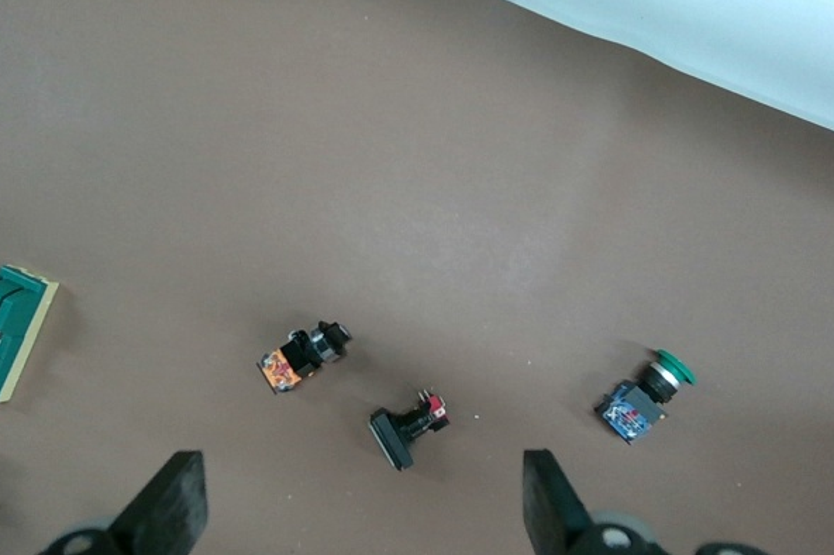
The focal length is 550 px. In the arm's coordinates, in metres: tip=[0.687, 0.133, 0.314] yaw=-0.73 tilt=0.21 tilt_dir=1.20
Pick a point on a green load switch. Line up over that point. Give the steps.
Green load switch: pixel (6, 306)
Where the gripper would land: (412, 365)
Offset right in the picture ≈ -0.346 m
Offset up in the picture ≈ 0.058 m
Picture right, in the arm's axes = (cos(yaw), sin(yaw)) = (cos(-0.73), sin(-0.73)) = (0.745, -0.667)
Picture up, in the arm's axes = (-sin(yaw), cos(yaw)) = (0.667, 0.745)
Move = offset right × picture right + offset up × picture up = -0.346 × (0.745, -0.667) + 0.058 × (0.667, 0.745) = (-0.219, 0.274) m
Target = tip + move = (0.687, 0.133) + (-0.219, 0.274) = (0.468, 0.407) m
Length of the move = √((-0.219)² + 0.274²) = 0.351 m
Lined up already (within 0.02 m)? 0.351 ≥ 0.02, so no
